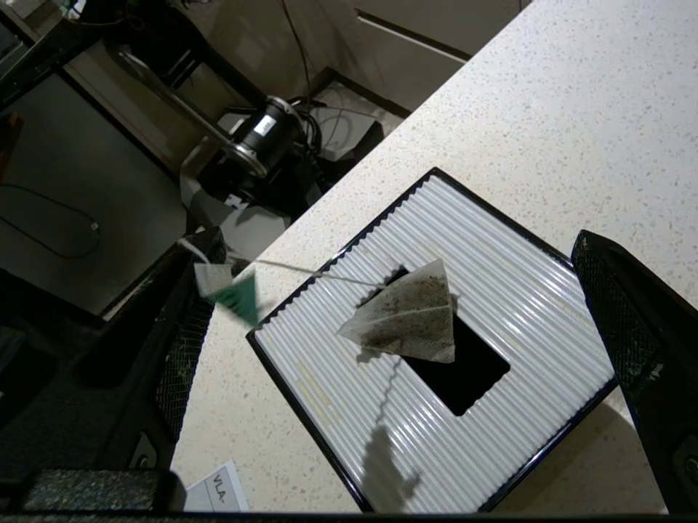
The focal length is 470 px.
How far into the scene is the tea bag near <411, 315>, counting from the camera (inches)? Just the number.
8.0

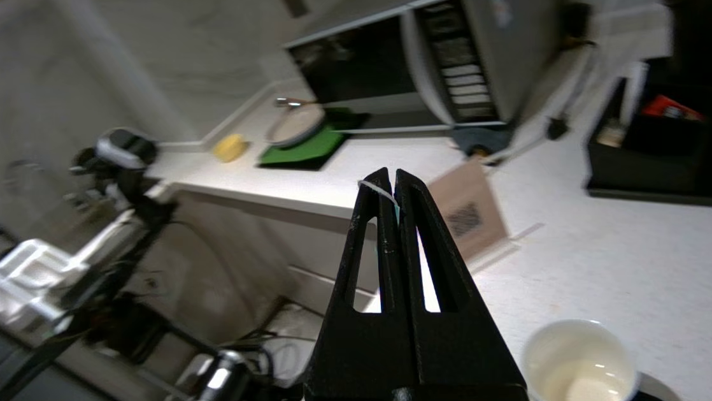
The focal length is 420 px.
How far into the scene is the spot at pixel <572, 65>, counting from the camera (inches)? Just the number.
32.8

